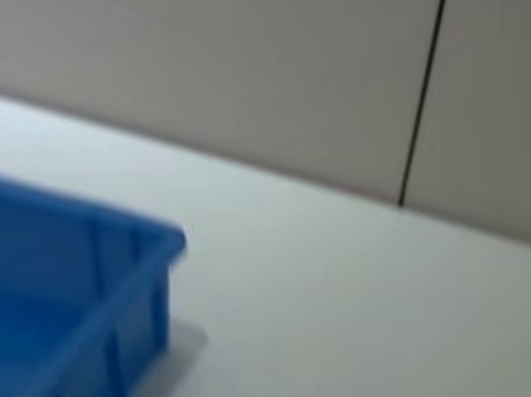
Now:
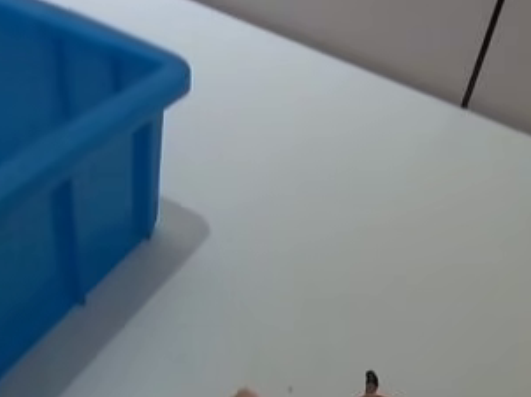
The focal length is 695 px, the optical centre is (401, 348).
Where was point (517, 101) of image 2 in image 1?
[443, 194]
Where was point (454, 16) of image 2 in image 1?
[383, 137]
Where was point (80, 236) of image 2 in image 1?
[122, 360]
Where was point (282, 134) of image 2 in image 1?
[256, 252]
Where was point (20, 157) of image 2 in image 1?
[86, 322]
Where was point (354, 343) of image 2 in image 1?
out of view
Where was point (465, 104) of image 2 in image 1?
[401, 202]
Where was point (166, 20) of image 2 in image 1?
[158, 167]
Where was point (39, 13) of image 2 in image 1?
[78, 209]
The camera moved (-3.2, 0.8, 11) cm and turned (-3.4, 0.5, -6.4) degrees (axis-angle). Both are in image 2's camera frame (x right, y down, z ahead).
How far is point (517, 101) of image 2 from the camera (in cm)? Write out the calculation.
Match in image 1: (443, 194)
Lens distortion: small
Corrected for the turn = (443, 194) rotated by (3.4, -0.5, 6.4) degrees = (457, 156)
Shift in x = 457 − 517 = -60 px
Pixels from centre = 457 − 401 = 56 px
Depth = (focal length × move right − pixels from centre × move ahead) ÷ shift = (695 × (-3.2) − 56 × 11) ÷ (-60) = (-2224 − 616) ÷ (-60) = -2840 ÷ (-60) = 47.3 cm
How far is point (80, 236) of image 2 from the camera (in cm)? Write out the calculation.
Match in image 1: (122, 360)
Lens distortion: small
Corrected for the turn = (122, 360) rotated by (3.4, -0.5, 6.4) degrees = (117, 287)
Shift in y = 287 − 236 = 51 px
Pixels from centre = 287 − 348 = -61 px
Depth = (focal length × move down − pixels from centre × move ahead) ÷ shift = (695 × 0.8 − (-61) × 11) ÷ 51 = (556 − (-671)) ÷ 51 = 1227 ÷ 51 = 24.1 cm
